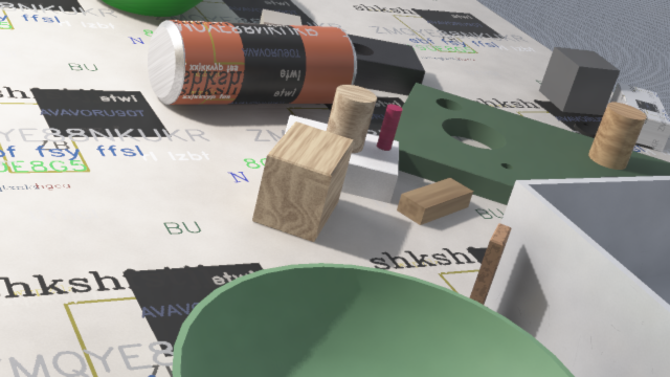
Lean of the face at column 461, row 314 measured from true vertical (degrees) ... 30°
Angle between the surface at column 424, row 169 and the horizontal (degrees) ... 90°
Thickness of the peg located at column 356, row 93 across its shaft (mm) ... 24 mm
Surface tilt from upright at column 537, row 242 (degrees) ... 0°
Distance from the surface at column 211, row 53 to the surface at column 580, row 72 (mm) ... 321 mm
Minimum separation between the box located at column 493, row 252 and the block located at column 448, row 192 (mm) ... 80 mm
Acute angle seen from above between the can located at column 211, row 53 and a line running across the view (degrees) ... 30°
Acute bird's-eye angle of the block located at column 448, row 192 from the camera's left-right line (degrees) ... 47°
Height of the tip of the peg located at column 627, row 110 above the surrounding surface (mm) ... 38 mm
